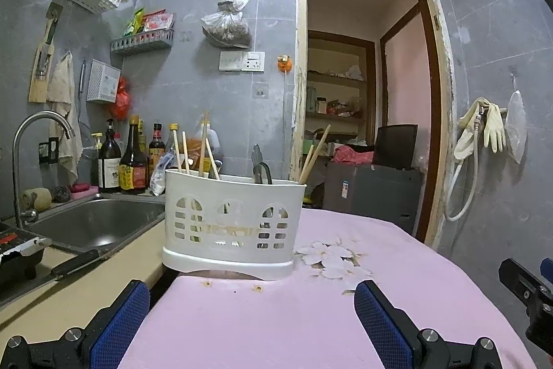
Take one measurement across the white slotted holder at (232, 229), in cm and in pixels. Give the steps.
Actual span ≈ 17.7 cm
Edge pixels: (164, 219), (296, 232)
Apparent span = √((296 − 164)² + (232 − 219)²) = 133 px
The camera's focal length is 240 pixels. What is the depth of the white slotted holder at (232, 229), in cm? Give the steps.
Distance = focal length × actual span / apparent span = 240 × 17.7 / 133 = 31.9 cm
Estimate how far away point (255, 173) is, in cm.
34.4
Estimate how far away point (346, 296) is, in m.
0.28
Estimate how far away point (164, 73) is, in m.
0.83
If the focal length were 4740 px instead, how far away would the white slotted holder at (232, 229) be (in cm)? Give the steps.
Distance = focal length × actual span / apparent span = 4740 × 17.7 / 133 = 630.8 cm
